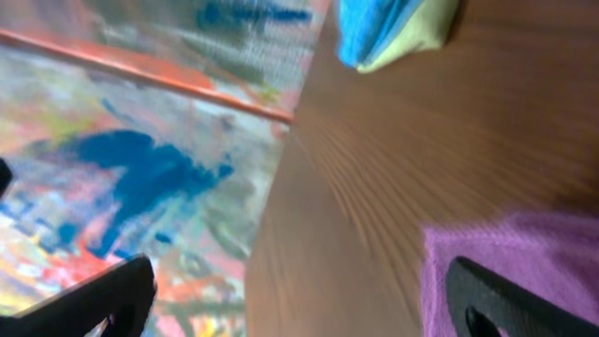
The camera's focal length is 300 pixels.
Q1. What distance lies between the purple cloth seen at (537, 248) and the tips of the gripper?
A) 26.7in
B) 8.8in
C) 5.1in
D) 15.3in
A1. C)

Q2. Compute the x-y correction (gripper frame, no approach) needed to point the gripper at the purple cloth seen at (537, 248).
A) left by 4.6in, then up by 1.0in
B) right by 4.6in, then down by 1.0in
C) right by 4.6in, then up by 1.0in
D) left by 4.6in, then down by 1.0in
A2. B)

